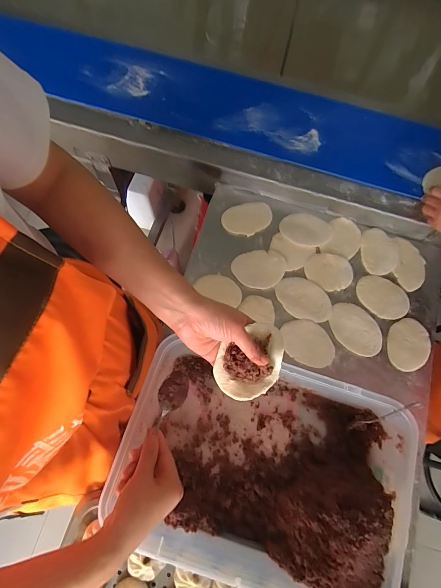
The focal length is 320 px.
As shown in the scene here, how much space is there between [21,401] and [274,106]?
68.0 centimetres

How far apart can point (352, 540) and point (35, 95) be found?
60.6 cm

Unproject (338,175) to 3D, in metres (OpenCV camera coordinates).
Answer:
(0.230, -0.231, 0.626)

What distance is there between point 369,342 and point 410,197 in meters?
0.294

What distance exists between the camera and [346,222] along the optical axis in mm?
658

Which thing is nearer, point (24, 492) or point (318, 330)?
point (24, 492)

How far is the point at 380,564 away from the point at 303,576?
0.098 metres

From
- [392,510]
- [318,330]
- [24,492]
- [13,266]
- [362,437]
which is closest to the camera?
[13,266]

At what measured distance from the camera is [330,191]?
0.627 meters

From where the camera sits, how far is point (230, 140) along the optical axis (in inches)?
25.18

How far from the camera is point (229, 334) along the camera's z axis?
14.51 inches

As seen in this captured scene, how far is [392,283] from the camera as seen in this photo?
2.035 ft

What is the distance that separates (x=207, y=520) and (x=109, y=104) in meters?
0.755

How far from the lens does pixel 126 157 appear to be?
673mm

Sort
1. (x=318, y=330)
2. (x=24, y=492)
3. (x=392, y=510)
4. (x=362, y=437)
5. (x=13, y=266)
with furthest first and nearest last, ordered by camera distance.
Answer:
(x=318, y=330) → (x=362, y=437) → (x=392, y=510) → (x=24, y=492) → (x=13, y=266)

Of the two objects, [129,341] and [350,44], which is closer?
[129,341]

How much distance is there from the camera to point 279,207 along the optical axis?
2.237 ft

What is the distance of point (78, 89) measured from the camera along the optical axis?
643 mm

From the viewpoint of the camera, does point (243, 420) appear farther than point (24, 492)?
Yes

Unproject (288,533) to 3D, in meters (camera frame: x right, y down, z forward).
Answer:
(0.096, 0.340, 0.455)

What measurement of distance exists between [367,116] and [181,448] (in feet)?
2.405

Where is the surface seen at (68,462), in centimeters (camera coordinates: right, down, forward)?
(-17.5, 19.4, 37.0)

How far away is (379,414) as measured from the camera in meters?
0.472
